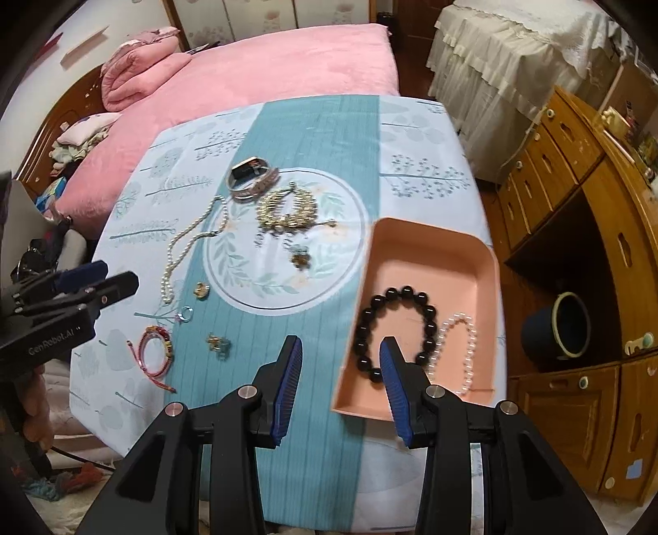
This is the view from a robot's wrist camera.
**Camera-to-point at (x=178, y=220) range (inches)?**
12.2

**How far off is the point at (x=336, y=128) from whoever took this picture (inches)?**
14.0

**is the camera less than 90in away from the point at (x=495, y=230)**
yes

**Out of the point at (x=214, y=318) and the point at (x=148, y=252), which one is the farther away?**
point at (x=148, y=252)

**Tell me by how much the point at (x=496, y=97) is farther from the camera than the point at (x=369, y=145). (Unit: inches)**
13.0

